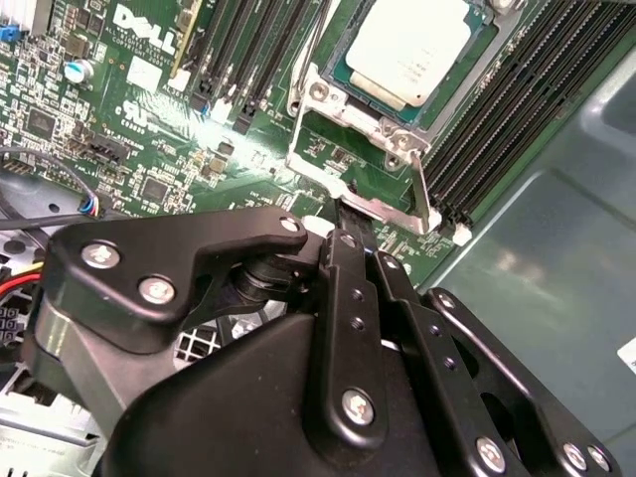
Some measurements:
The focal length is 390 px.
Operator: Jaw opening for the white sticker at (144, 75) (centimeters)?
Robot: 1.4 cm
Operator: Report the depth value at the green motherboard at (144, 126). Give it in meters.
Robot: 0.187 m
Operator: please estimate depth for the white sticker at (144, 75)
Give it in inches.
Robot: 6.9 in
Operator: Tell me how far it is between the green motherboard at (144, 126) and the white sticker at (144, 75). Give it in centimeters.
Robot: 2.4 cm
